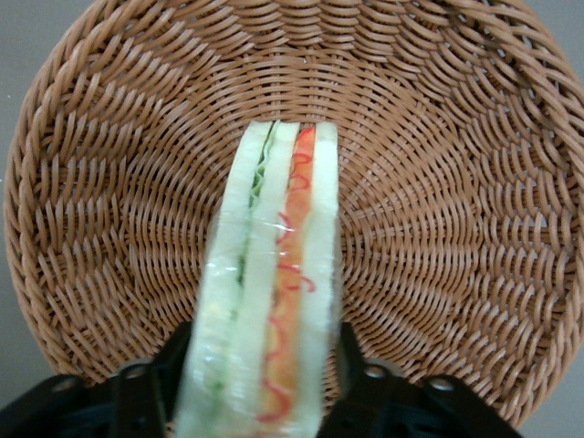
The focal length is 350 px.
**Question:** Find the distance between point (240, 224) and the camera.
**Answer:** Approximately 14.8 cm

**Question:** Looking at this photo, what's the depth of point (382, 45)?
**Answer:** Approximately 17.9 cm

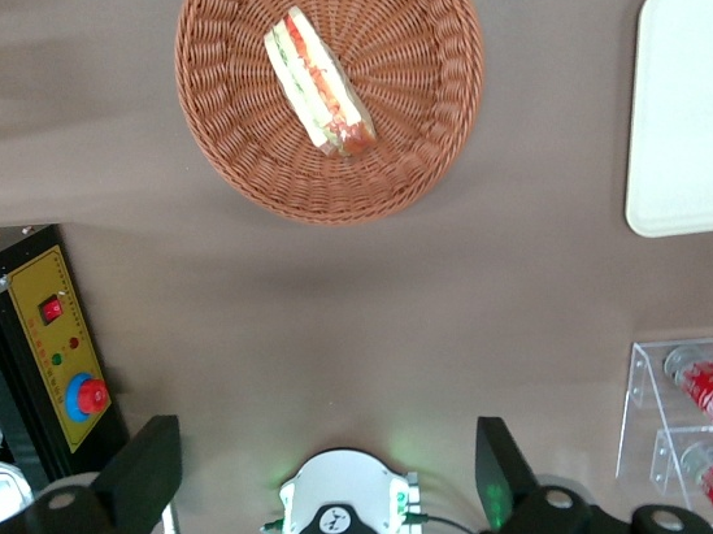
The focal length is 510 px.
**Question:** Find the distance between point (157, 50) and the camera.
**Answer:** Approximately 52.6 cm

**Question:** Looking at this photo, what's the depth of point (298, 22)?
**Answer:** Approximately 46.7 cm

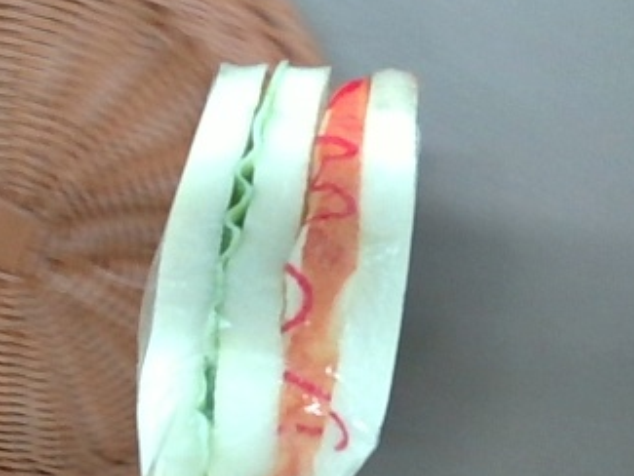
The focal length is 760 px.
**Question:** Find the distance between point (0, 256) and the camera.
**Answer:** Approximately 31.7 cm

**Question:** Looking at this photo, what's the depth of point (578, 47)?
**Answer:** Approximately 29.8 cm

